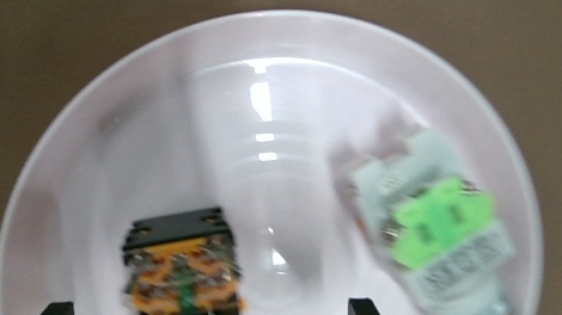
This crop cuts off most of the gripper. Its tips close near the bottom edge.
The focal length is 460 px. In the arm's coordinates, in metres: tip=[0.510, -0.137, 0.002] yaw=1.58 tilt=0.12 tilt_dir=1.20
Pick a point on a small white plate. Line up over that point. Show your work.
Small white plate: pixel (243, 113)
Spot straight below the gripper: (211, 308)
Gap right in the picture ~ 0.013 m
Gap up in the picture ~ 0.068 m
Picture right, in the arm's axes = (cos(yaw), sin(yaw)) = (cos(1.58), sin(1.58)) = (-0.009, 1.000)
Picture up, in the arm's axes = (-sin(yaw), cos(yaw)) = (-1.000, -0.009)
Move = gap right * picture right + gap up * picture up = 0.013 * (-0.009, 1.000) + 0.068 * (-1.000, -0.009) = (-0.068, 0.012) m
Goal = tip + move = (0.510, -0.137) + (-0.068, 0.012) = (0.442, -0.125) m
Distance to move = sqrt((-0.068)**2 + 0.012**2) = 0.069 m
Lined up to begin with (within 0.02 m)? 0.069 >= 0.02, so no
